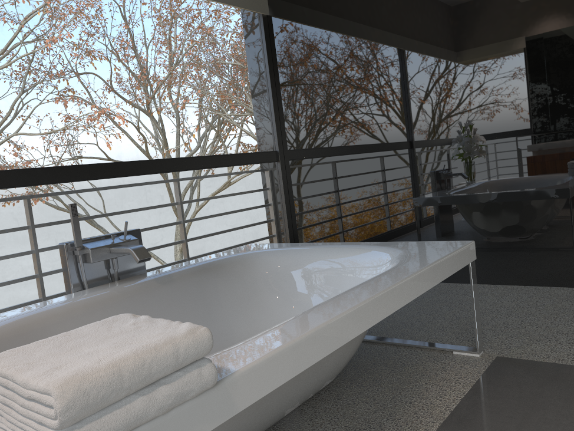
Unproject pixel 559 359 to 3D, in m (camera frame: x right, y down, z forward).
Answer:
(1.13, 0.60, 2.18)

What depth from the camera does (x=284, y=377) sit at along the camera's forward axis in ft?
4.00

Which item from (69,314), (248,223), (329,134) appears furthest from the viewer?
(248,223)

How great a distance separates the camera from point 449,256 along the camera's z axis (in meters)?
2.07

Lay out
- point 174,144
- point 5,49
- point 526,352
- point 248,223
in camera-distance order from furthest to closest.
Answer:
point 5,49 → point 248,223 → point 174,144 → point 526,352

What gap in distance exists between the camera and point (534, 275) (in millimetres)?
3300

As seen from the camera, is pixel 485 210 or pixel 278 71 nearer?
pixel 485 210

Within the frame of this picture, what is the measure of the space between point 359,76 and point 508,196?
4.43ft

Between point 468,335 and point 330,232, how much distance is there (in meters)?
1.75

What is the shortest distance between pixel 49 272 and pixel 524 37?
4.70 metres

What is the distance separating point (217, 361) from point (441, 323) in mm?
1925

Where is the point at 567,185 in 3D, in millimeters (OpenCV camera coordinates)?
(1663, -179, 3116)

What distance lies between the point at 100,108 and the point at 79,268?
1453cm

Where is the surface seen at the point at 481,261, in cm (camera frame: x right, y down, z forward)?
(129, 31, 349)

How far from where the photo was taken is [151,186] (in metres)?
4.77

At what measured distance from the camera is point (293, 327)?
136 cm

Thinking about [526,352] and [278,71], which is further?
[278,71]

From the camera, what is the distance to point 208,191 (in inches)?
214

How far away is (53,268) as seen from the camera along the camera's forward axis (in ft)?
13.1

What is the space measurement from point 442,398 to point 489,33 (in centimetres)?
233

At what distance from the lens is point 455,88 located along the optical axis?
11.2 ft

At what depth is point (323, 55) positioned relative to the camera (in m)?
3.99

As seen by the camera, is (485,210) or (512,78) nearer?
(512,78)
